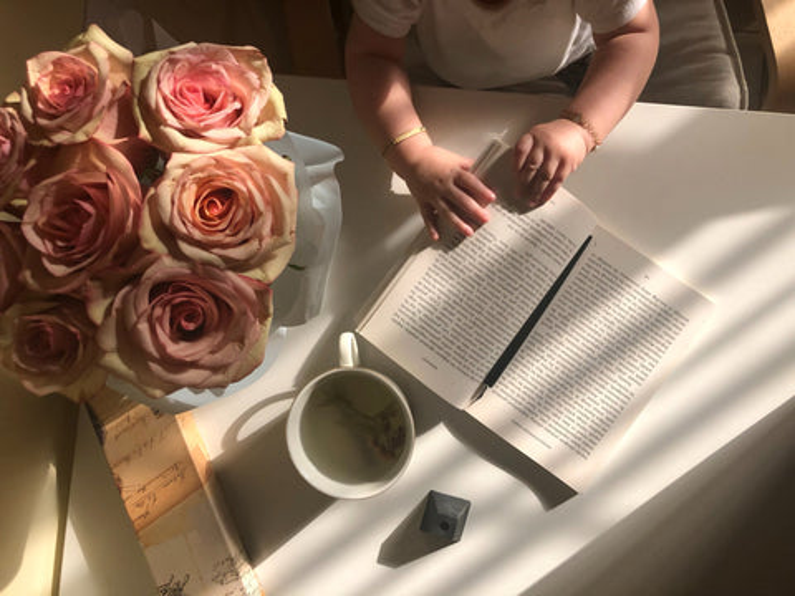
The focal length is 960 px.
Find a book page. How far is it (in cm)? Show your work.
Pixel: (592, 358)
Endpoints: (525, 451), (658, 269)
Size in pixels = √((658 − 525)² + (451 − 269)²) = 225 px
True size ≈ 16.6 cm
Distance from the camera = focal length × true size ÷ size in pixels = 960 × 16.6 ÷ 225 = 70.8 cm
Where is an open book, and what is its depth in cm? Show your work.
Pixel: (537, 326)
Endpoints: (395, 277), (663, 373)
Size in pixels = √((663 − 395)² + (373 − 277)²) = 285 px
True size ≈ 21.1 cm
Distance from the camera = focal length × true size ÷ size in pixels = 960 × 21.1 ÷ 285 = 71.1 cm
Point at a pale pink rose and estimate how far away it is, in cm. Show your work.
Pixel: (186, 328)
Endpoints: (100, 345), (270, 312)
Size in pixels = √((270 − 100)² + (345 − 312)²) = 173 px
True size ≈ 8.8 cm
Distance from the camera = focal length × true size ÷ size in pixels = 960 × 8.8 ÷ 173 = 48.8 cm
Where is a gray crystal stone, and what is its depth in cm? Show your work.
Pixel: (444, 515)
Endpoints: (428, 494), (459, 538)
Size in pixels = √((459 − 428)² + (538 − 494)²) = 54 px
True size ≈ 4.0 cm
Distance from the camera = focal length × true size ÷ size in pixels = 960 × 4.0 ÷ 54 = 71.1 cm
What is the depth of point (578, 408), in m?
0.704
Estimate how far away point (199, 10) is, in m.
0.819
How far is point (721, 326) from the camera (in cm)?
71.3
